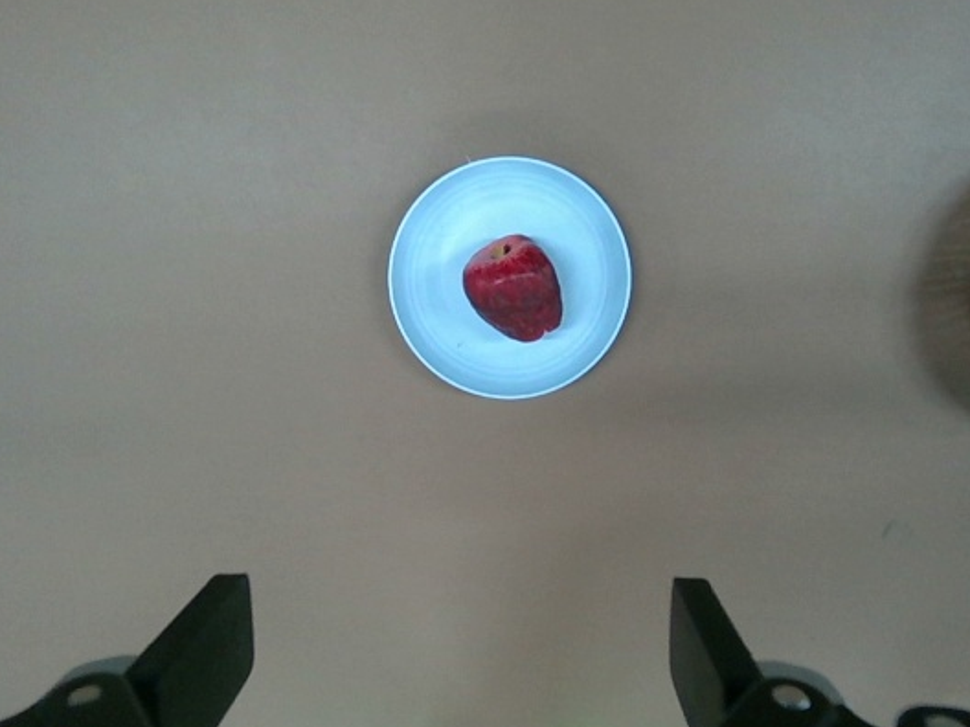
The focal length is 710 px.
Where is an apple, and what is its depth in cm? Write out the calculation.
Location: (515, 287)
Endpoints: (489, 246), (542, 334)
Size in the image = sqrt((542 - 489)**2 + (334 - 246)**2) = 103 px
Physical size ~ 8.0 cm
Distance = focal length * physical size / size in the image = 710 * 8.0 / 103 = 55.1 cm
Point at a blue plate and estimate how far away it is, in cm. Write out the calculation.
Location: (438, 298)
Endpoints: (388, 278), (632, 278)
Size in the image = 632 - 388 = 244 px
Physical size ~ 20.0 cm
Distance = focal length * physical size / size in the image = 710 * 20.0 / 244 = 58.2 cm
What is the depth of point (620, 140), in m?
0.582
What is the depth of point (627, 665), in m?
0.679
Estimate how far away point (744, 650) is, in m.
0.120
